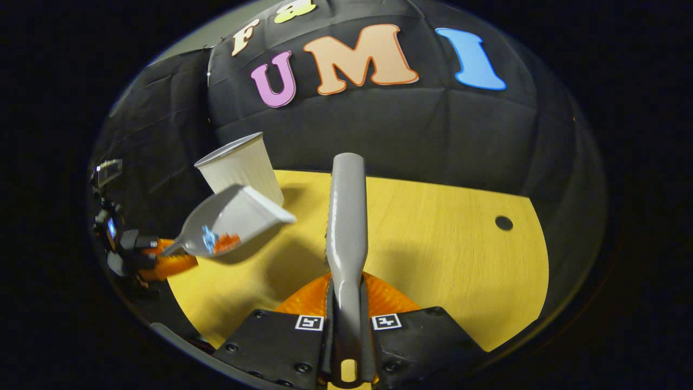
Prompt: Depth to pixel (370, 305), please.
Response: Approximately 3.4 in.

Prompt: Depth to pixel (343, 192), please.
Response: Approximately 5.6 in.

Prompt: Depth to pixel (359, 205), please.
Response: Approximately 5.4 in.

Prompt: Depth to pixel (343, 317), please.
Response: Approximately 3.4 in.

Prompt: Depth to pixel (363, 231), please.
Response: Approximately 5.0 in.

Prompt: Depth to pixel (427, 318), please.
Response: Approximately 2.3 in.

